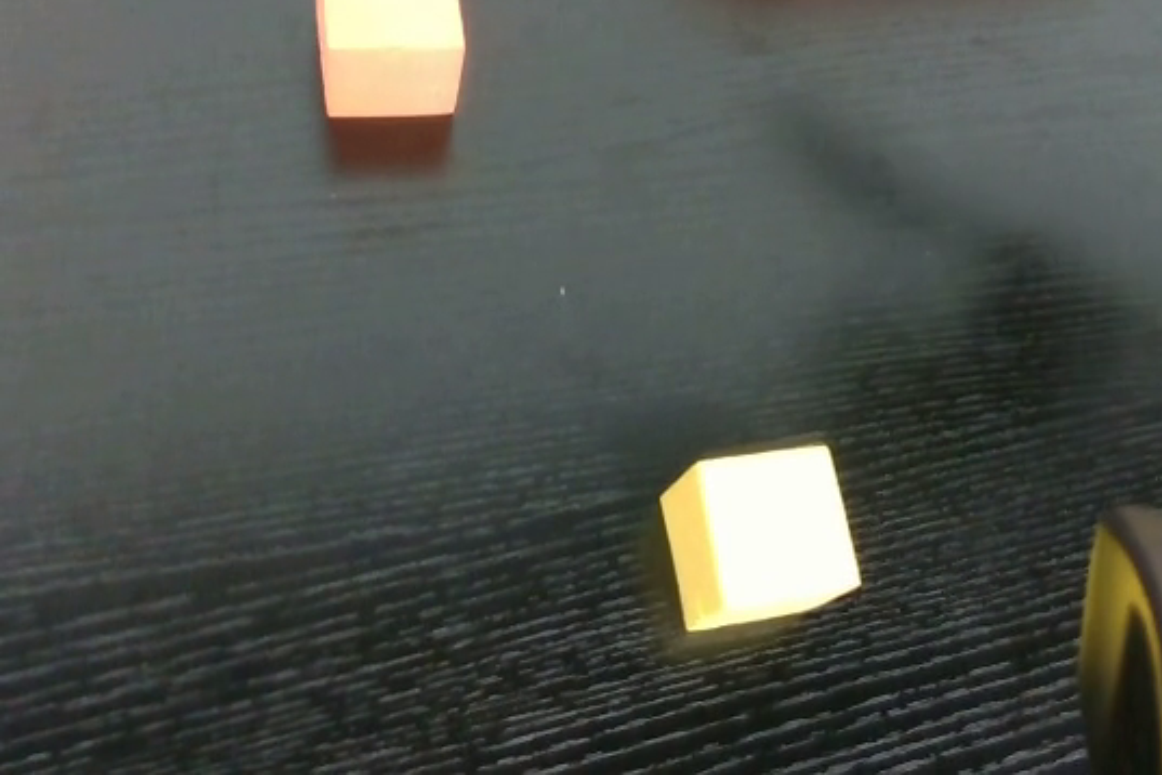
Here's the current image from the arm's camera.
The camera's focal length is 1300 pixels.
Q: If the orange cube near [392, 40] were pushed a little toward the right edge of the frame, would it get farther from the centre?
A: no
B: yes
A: A
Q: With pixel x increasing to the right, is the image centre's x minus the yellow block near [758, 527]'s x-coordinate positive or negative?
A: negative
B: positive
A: A
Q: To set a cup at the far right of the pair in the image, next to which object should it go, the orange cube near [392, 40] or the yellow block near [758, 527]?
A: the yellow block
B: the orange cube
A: A
